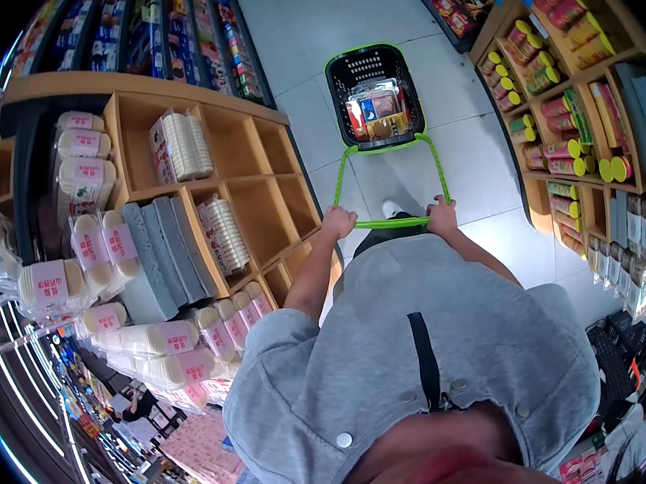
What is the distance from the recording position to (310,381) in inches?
8.42

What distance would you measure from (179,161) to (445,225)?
761 mm

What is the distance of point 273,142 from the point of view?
1.372m

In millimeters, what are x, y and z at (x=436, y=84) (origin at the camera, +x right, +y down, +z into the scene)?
(635, -909, 1101)

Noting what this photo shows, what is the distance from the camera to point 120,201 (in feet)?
1.544

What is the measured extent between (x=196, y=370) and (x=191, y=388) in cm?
30.1

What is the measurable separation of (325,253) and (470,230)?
3.220 ft

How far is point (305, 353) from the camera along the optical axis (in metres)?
0.271

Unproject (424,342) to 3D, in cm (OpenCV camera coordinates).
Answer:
(10.7, 10.6, 23.1)

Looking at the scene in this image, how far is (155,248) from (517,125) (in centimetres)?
153.3

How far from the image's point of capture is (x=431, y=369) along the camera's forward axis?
7.86 inches

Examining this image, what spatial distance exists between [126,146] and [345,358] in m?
0.882

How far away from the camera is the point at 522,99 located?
2.371ft

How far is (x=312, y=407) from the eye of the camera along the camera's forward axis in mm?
193

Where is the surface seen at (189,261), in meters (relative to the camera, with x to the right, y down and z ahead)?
(-0.367, 0.050, 0.614)

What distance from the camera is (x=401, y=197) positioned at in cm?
135.4

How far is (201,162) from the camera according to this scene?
2.262 feet

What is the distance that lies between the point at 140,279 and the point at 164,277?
2.63 inches

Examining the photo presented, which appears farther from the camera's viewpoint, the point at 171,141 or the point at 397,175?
the point at 397,175
